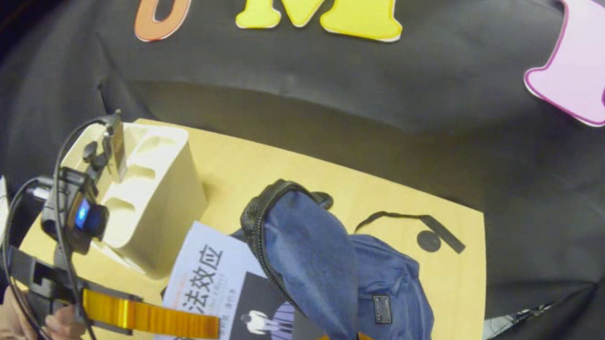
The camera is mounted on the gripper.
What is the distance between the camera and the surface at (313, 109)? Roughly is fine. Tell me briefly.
About 23 inches.

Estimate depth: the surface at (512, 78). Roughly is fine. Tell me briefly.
12 inches from the camera.

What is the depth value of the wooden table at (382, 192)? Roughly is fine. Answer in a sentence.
Its depth is about 24 inches.

